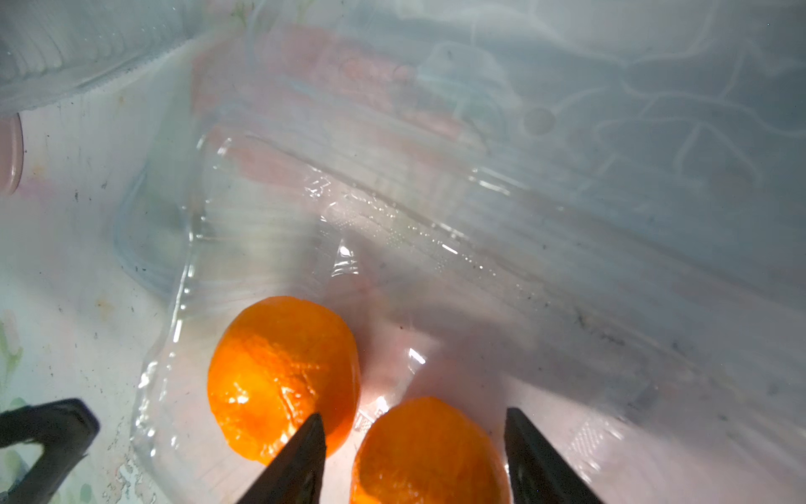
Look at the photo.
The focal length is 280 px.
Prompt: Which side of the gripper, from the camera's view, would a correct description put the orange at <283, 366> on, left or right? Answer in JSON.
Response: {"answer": "left"}

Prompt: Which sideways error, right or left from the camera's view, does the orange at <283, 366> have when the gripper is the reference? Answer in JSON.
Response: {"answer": "left"}

